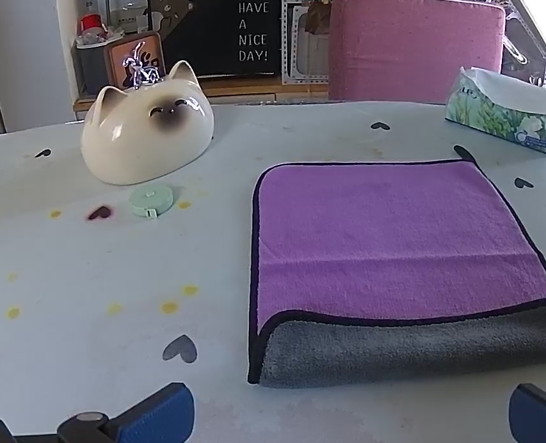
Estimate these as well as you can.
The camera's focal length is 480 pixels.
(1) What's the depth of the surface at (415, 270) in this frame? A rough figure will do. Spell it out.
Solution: forty-three centimetres
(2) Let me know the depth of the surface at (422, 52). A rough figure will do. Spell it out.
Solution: one hundred eighty-one centimetres
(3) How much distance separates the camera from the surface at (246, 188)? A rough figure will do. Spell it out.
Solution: fifty-six centimetres
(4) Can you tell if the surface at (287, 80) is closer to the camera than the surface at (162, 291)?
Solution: no
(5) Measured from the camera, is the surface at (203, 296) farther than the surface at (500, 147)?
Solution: no
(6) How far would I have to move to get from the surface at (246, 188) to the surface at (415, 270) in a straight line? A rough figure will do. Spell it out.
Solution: twenty-two centimetres
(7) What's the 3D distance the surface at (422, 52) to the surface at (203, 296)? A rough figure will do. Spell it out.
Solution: one hundred seventy-two centimetres
